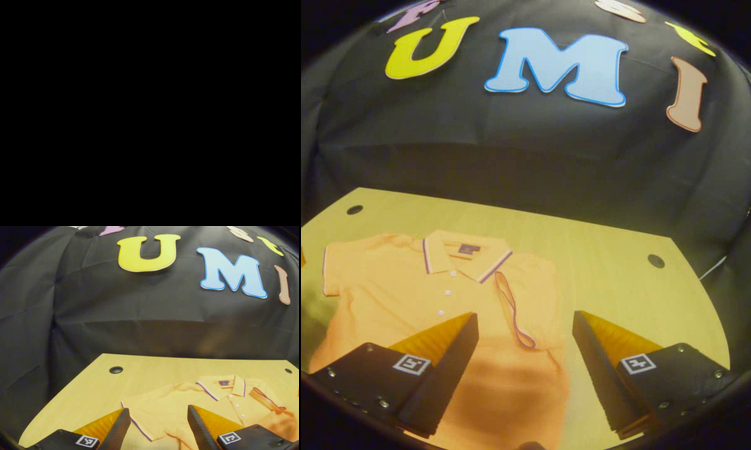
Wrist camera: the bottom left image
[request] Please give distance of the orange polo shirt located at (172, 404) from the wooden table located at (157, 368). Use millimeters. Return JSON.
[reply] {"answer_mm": 208}
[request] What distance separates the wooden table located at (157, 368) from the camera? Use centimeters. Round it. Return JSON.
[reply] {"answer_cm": 48}
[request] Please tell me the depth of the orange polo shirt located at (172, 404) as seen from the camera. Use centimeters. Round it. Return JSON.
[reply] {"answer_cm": 28}
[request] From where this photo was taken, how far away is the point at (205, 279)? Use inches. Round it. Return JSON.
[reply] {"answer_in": 18}
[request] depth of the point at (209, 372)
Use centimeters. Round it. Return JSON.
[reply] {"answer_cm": 43}
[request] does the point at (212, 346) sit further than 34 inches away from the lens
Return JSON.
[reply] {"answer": false}
